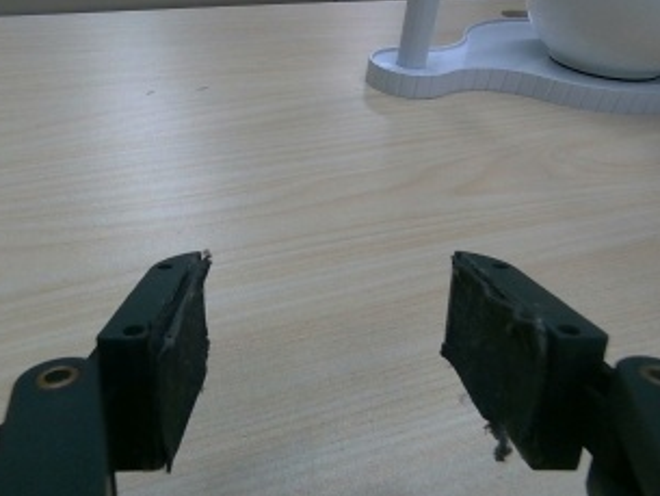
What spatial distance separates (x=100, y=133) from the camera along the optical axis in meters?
0.246

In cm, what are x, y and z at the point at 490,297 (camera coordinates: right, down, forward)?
(2.9, 0.9, 8.7)

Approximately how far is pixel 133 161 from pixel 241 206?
66 millimetres

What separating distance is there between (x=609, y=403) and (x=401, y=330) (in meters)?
0.097

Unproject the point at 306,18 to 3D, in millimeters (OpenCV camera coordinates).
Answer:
(-23, -219, 449)

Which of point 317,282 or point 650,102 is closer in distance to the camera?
point 317,282

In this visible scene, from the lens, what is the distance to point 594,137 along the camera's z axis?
30.1cm

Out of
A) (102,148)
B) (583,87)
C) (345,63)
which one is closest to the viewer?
(102,148)

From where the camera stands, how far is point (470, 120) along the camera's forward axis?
0.986 feet

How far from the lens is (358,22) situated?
1.481 ft

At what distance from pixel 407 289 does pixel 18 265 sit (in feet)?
0.478

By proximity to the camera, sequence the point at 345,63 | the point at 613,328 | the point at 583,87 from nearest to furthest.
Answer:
the point at 613,328, the point at 583,87, the point at 345,63

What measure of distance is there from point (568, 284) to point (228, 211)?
5.56 inches

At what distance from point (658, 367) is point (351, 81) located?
11.75 inches

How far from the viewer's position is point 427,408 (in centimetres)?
14.1

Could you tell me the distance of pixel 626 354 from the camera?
166 mm

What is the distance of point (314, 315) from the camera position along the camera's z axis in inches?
6.45

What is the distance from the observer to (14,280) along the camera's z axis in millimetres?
159

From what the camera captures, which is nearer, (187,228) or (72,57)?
(187,228)

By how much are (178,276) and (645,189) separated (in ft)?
0.853

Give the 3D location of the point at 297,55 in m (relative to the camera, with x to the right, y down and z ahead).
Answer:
(-0.026, -0.150, 0.365)

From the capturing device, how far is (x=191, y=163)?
23.1 cm
